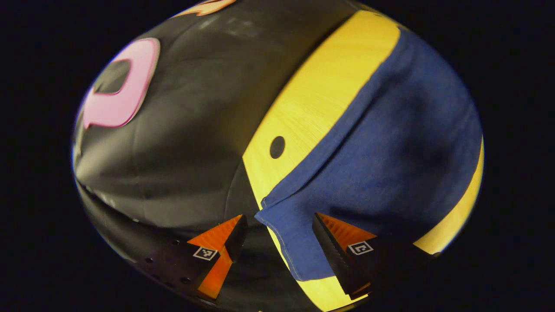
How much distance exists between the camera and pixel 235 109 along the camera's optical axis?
0.307m

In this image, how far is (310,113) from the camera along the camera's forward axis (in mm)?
230

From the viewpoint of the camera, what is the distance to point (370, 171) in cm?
12.2

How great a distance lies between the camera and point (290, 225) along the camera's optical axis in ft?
0.612

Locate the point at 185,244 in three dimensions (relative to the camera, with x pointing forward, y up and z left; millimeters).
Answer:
(61, -67, 62)

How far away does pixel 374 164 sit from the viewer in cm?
12.0

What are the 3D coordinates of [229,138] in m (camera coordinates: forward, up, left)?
(0.353, 0.062, 0.129)

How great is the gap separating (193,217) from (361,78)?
590 mm

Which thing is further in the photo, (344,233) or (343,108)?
(343,108)

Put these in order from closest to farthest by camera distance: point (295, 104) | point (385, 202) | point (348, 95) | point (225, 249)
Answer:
point (225, 249) < point (385, 202) < point (348, 95) < point (295, 104)

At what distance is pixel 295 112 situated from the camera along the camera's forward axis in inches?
10.51

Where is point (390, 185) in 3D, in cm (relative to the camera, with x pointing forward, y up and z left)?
(10.1, -3.0, -11.1)

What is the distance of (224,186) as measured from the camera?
0.411 meters

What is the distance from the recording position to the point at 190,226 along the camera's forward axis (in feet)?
1.181

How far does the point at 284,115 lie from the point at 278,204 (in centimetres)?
21.2

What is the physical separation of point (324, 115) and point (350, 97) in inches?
2.21

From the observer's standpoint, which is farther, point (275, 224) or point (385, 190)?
point (275, 224)

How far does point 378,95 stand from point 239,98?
0.283 m

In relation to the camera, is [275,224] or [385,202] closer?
[385,202]

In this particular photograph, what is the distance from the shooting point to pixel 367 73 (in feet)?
0.461

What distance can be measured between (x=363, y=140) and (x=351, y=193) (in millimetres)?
70

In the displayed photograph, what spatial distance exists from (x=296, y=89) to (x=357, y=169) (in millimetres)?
254

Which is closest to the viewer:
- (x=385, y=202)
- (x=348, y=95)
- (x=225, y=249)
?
(x=225, y=249)
